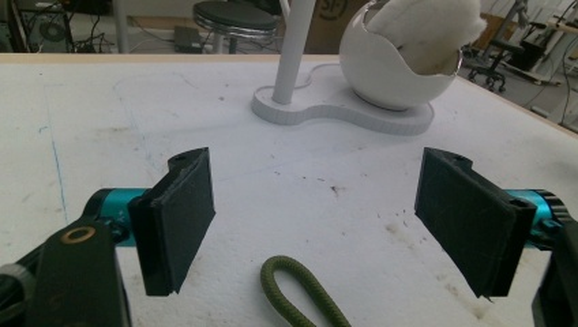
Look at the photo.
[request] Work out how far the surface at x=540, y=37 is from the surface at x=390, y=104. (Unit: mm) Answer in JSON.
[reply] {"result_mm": 4572}
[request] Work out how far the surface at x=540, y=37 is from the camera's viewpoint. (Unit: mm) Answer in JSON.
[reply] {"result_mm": 3543}
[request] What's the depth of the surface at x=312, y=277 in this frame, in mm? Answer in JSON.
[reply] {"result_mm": 160}
